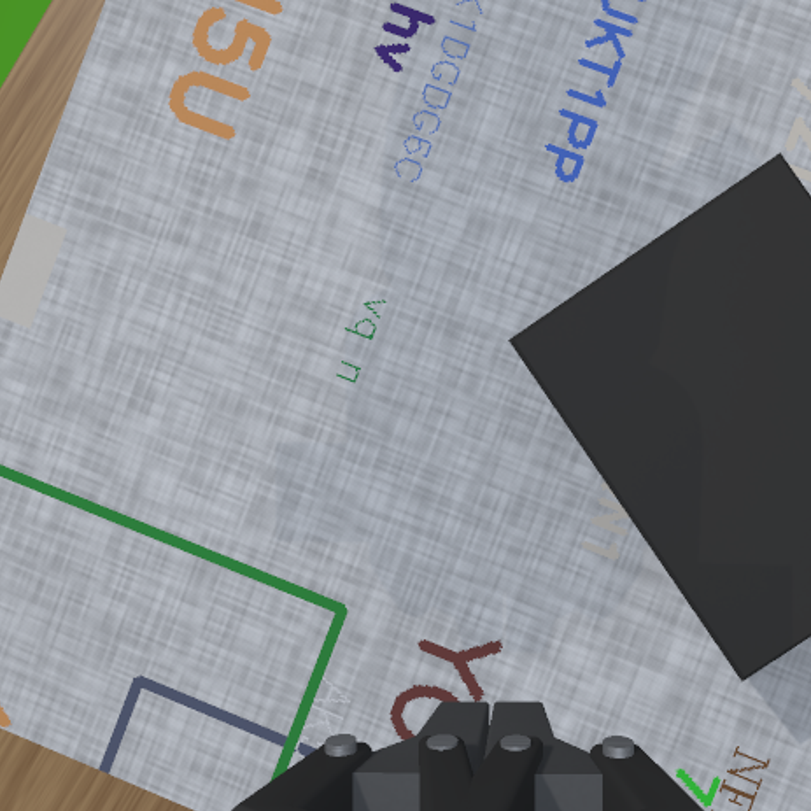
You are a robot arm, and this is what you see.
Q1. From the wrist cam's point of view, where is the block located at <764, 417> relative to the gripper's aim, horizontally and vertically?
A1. Right 4.8cm, up 6.1cm.

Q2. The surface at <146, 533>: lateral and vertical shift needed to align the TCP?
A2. Left 8.5cm, up 3.4cm.

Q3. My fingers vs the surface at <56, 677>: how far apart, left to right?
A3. Left 10.7cm.

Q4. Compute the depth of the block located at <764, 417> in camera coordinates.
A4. About 14.0cm.

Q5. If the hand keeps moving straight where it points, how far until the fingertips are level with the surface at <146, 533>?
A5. About 4.3cm.

